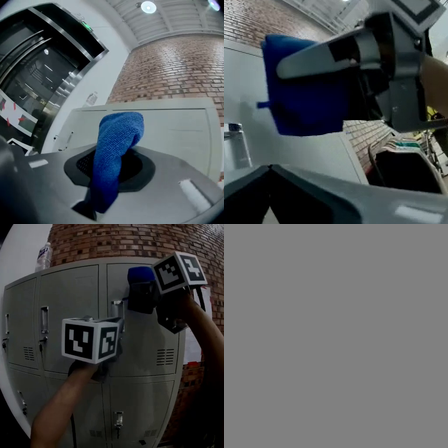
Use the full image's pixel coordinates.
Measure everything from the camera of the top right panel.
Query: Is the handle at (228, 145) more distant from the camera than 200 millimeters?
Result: nope
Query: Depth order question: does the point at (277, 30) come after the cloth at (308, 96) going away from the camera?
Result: yep
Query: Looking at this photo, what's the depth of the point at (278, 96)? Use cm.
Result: 13.5 centimeters from the camera.
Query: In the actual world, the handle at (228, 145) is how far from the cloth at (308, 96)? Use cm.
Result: 9.9 centimeters
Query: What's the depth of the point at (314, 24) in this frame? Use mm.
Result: It's about 3589 millimeters away.
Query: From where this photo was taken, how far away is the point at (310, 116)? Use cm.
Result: Looks like 14.2 centimeters.
